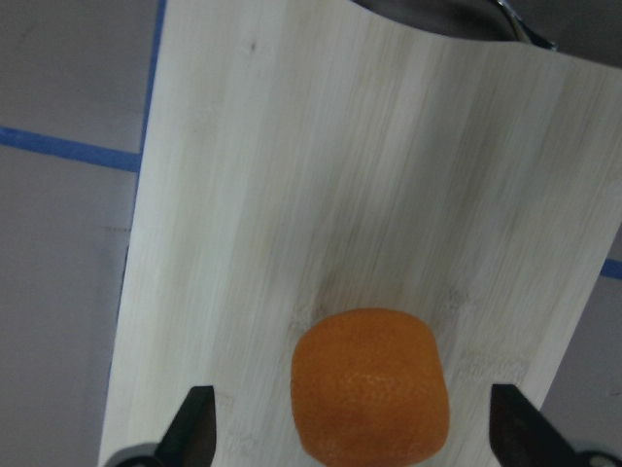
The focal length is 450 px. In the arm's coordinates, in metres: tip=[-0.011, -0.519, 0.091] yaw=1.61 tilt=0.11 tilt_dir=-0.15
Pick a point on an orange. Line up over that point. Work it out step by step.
Orange: at (369, 384)
Where the gripper would land: (345, 356)
Offset right in the image ~ 0.010 m
Offset up in the image ~ -0.007 m
Image right, in the arm's axes = (cos(yaw), sin(yaw)) = (cos(1.61), sin(1.61)) = (-0.039, 0.999)
Image up, in the arm's axes = (-sin(yaw), cos(yaw)) = (-0.999, -0.039)
Move = offset right * image right + offset up * image up = 0.010 * (-0.039, 0.999) + (-0.007) * (-0.999, -0.039) = (0.007, 0.010) m
Goal = tip + move = (-0.011, -0.519) + (0.007, 0.010) = (-0.004, -0.509) m
Length of the move = sqrt(0.007**2 + 0.010**2) = 0.012 m
Already lined up (within 0.02 m)? 0.012 < 0.02, so yes
